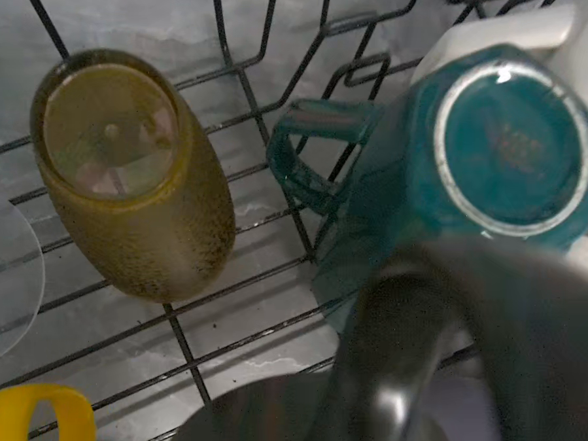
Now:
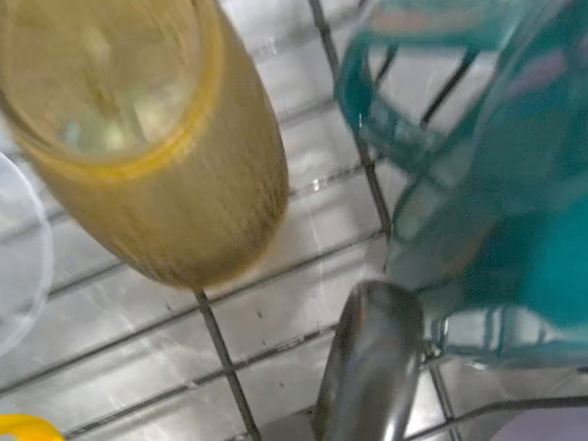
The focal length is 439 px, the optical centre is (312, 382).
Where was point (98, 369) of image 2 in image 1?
[77, 372]
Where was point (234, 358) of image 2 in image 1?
[195, 356]
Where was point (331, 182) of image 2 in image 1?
[268, 222]
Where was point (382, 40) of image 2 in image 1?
[294, 128]
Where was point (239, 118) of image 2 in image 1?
[201, 174]
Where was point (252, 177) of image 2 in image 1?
[209, 213]
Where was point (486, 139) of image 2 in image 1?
[356, 188]
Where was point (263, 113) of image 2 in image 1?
[217, 173]
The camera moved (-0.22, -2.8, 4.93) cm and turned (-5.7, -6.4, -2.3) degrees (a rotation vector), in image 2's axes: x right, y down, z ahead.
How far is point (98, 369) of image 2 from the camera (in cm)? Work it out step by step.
Match in image 1: (77, 372)
Lens distortion: small
Corrected for the turn = (77, 372) rotated by (5.7, 6.4, 2.3) degrees = (137, 322)
Shift in y = 322 - 369 = -47 px
Pixels from centre = 322 - 382 = -60 px
Depth = (focal length * move down - pixels from centre * move ahead) / shift = (439 * (-2.8) - (-60) * 4.93) / (-47) = (-1229.2 - (-295.8)) / (-47) = -933.4 / (-47) = 19.9 cm
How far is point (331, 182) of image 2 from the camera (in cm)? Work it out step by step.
Match in image 1: (268, 222)
Lens distortion: small, but non-square pixels can throw off triangulation
Depth by eye ≈ 19.4 cm
